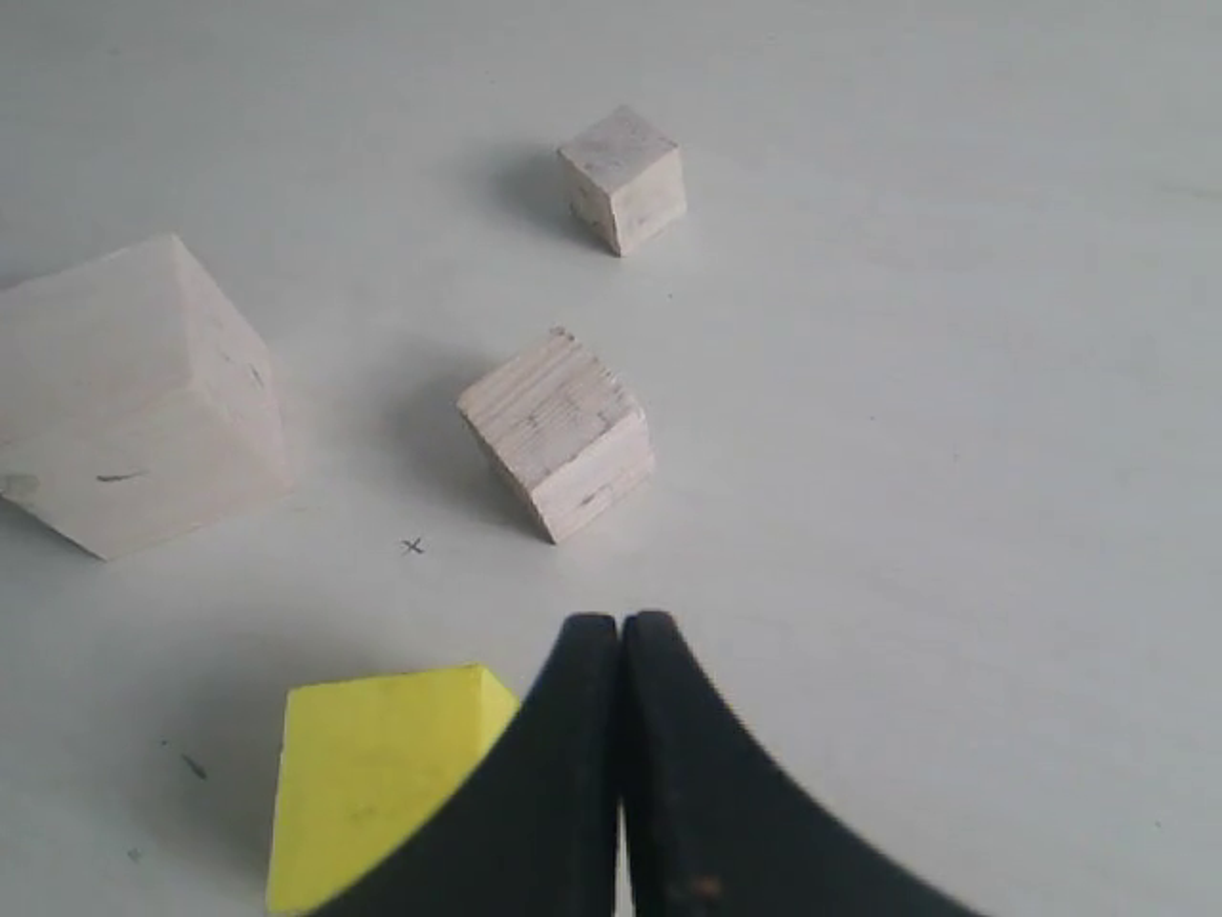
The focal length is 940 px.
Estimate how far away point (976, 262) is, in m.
0.392
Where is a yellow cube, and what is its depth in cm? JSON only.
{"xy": [375, 780], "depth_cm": 26.5}
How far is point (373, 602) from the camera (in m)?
0.360
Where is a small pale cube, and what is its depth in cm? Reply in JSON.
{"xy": [623, 176], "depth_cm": 39.4}
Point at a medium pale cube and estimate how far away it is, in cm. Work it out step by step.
Location: (558, 432)
Endpoints: (514, 357), (613, 501)
Size in the image = √((613 - 514)² + (501 - 357)²) = 175 px
Real size ≈ 6.5 cm
Depth = focal length · real size / size in the image = 940 · 6.5 / 175 = 34.9 cm
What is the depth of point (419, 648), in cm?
34.7
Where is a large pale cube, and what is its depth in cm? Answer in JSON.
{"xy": [130, 394], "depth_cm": 32.6}
